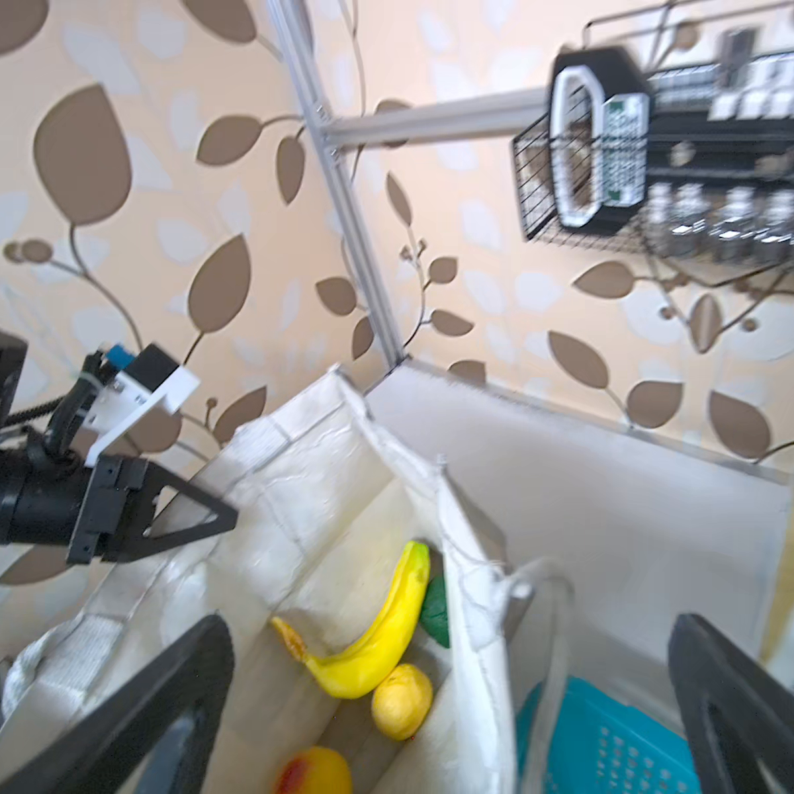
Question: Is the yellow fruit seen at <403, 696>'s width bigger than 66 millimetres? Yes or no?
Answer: No

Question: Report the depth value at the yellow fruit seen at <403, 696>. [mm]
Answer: 403 millimetres

